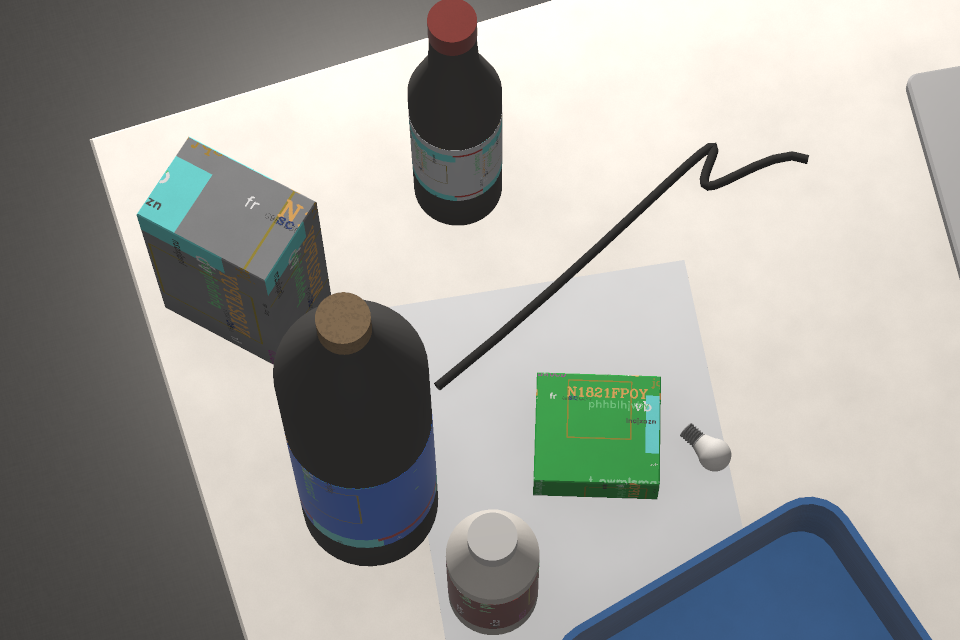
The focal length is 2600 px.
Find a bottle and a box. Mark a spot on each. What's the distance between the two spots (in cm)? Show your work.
Bottle: pixel (359, 428), depth: about 144.4 cm
Box: pixel (234, 248), depth: about 158.8 cm
Difference in the image plane: about 13.3 cm
Depth difference = 158.8 - 144.4 = 14.4 cm
Straight-line distance = sqrt(difference in the image plane^2 + depth difference^2) = sqrt(13.3^2 + 14.4^2) = 19.6 cm
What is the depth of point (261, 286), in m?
1.591
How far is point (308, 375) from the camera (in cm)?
143.1
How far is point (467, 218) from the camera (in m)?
1.748
